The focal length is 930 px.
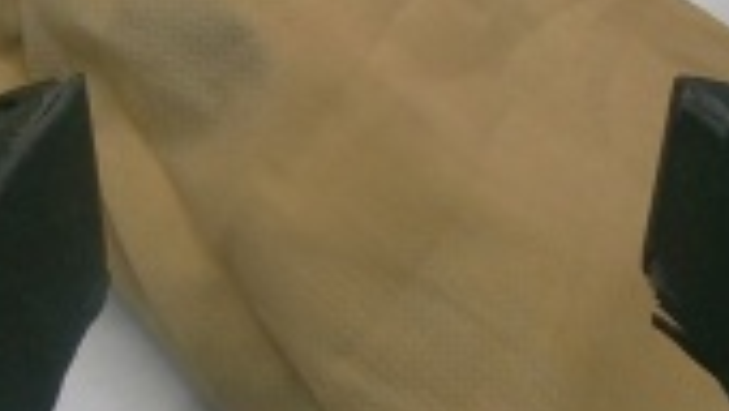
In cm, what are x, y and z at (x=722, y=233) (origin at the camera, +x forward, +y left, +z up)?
(9.8, -3.7, -0.3)

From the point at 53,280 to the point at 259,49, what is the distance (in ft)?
0.25

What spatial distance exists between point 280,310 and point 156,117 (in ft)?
0.14

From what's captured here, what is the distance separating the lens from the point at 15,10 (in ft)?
0.55

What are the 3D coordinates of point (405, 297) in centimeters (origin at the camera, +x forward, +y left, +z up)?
(15.6, -0.6, -1.5)

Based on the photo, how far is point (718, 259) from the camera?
0.10 metres

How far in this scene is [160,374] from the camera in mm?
166

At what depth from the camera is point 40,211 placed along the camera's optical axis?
0.308 ft

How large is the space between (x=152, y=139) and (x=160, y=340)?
0.04 meters

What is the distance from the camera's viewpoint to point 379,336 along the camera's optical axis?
152mm

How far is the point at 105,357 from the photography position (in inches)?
6.46

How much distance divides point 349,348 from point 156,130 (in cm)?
5.2

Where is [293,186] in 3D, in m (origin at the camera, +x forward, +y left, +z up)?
(0.160, 0.012, 0.003)

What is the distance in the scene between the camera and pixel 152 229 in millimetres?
159

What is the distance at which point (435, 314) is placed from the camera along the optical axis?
155mm

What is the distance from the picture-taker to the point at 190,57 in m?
0.16
